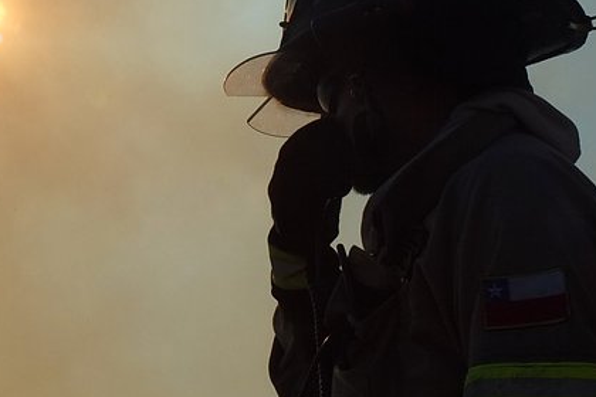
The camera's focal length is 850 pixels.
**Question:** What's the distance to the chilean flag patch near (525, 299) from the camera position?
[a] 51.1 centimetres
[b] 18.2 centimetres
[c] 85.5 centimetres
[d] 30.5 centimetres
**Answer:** [c]

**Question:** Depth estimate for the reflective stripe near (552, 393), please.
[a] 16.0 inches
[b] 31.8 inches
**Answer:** [b]

